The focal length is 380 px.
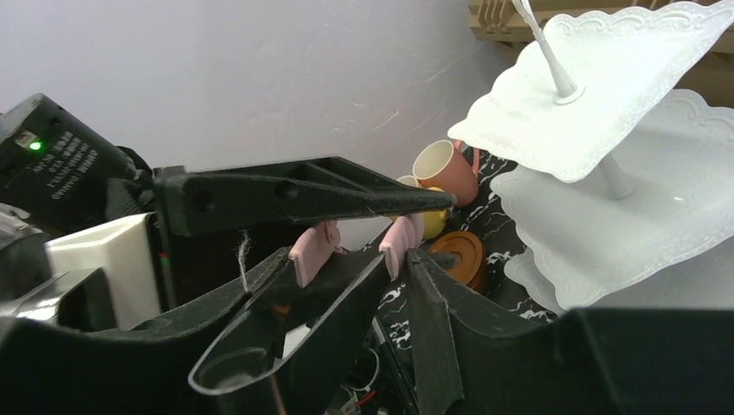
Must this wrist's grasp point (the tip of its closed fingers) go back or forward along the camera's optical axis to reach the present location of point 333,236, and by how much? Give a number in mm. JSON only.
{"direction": "forward", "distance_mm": 37}

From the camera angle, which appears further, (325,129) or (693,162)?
(325,129)

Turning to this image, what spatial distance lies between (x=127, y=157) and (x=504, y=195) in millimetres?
355

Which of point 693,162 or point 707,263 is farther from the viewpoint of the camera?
point 707,263

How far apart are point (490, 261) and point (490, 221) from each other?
74mm

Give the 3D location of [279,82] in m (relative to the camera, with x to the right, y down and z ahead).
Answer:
(-0.153, -0.223, 0.647)

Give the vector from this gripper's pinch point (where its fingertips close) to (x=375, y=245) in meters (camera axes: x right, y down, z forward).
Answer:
(0.024, 0.054, 0.654)

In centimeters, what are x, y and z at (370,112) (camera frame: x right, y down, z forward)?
(0.5, -18.7, 71.4)

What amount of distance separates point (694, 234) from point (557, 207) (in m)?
0.113

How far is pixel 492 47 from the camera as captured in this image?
2.359 ft

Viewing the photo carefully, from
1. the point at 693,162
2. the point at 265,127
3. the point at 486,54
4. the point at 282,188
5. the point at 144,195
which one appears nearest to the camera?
the point at 282,188

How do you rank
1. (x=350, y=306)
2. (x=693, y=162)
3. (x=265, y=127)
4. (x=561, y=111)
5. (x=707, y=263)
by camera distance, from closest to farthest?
(x=350, y=306), (x=561, y=111), (x=693, y=162), (x=707, y=263), (x=265, y=127)

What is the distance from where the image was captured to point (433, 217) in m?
0.638

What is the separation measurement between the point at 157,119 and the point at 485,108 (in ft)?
1.783

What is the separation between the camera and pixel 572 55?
0.978 ft

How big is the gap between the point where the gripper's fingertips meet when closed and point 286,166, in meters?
0.058

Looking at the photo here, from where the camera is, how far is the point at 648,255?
0.938 feet

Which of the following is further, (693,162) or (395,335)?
(395,335)

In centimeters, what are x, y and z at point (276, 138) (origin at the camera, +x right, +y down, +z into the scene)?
(-16.7, -13.4, 69.0)

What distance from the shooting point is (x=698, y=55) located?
212 millimetres

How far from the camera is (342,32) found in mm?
637

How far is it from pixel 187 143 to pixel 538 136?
1.916 ft

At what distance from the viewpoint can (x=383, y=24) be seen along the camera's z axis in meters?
0.648

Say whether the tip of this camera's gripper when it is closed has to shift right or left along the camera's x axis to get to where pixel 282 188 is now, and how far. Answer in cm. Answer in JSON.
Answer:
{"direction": "left", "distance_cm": 2.8}

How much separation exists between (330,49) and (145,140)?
35.0 centimetres

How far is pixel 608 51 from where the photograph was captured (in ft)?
0.898

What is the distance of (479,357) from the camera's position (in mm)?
49
